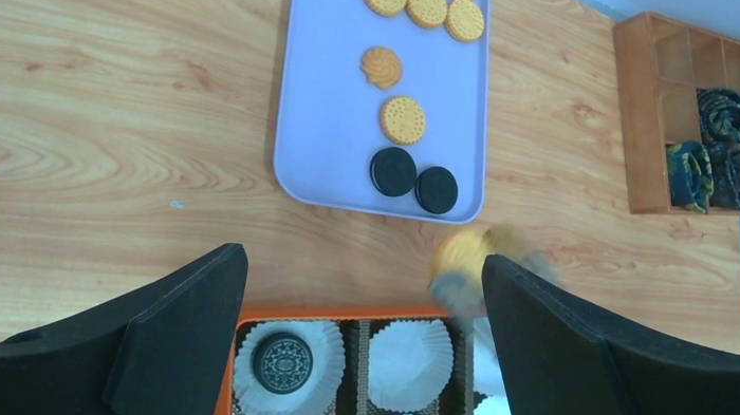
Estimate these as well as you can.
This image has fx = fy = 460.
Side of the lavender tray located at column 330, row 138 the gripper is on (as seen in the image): right
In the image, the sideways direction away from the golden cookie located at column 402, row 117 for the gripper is left.
